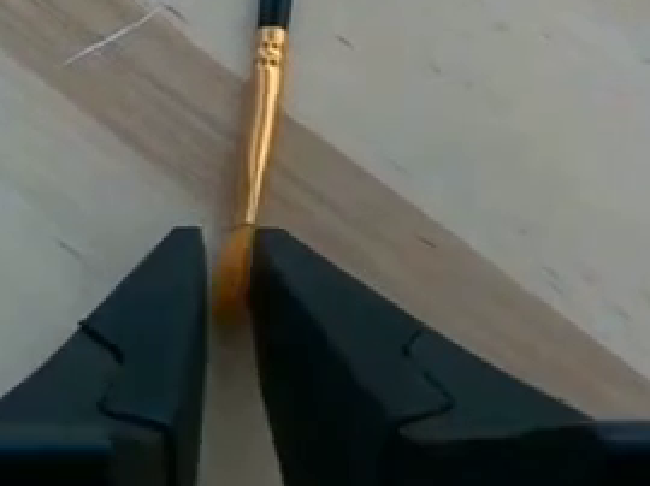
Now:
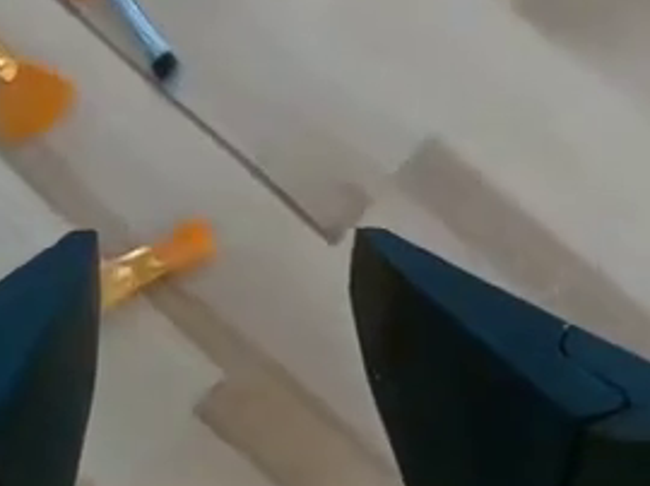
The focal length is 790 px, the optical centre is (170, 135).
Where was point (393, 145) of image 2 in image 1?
out of view
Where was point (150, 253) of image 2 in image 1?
out of view
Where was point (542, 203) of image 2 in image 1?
out of view
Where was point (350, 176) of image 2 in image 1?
out of view
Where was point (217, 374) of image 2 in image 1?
out of view
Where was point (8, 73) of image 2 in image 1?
out of view
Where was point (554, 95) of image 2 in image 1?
out of view
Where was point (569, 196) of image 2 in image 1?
out of view
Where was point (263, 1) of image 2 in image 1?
out of view
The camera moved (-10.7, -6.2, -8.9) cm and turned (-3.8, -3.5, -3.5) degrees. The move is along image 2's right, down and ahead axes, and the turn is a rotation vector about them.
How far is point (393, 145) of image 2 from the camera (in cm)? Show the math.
In image 1: out of view, so can't triangulate
Estimated depth: about 21.9 cm
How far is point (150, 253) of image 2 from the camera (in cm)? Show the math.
In image 1: out of view, so can't triangulate
Estimated depth: about 21.0 cm
